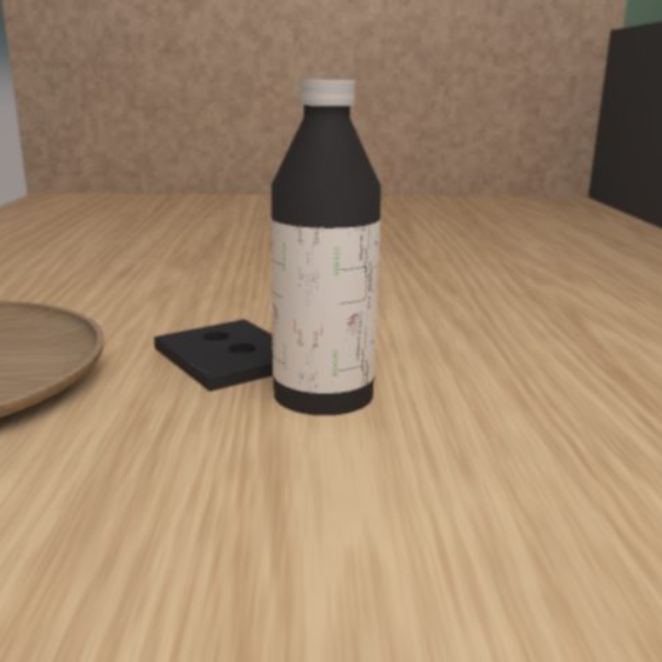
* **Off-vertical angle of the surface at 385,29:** 0 degrees
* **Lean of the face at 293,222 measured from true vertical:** 1 degree
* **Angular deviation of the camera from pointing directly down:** 70 degrees
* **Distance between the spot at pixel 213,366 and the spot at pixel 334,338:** 10.1cm
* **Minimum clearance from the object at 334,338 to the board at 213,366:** 1.0cm
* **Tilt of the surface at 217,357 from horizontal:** 0 degrees
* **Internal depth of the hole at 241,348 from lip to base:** 0.6cm
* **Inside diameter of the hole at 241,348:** 2.1cm
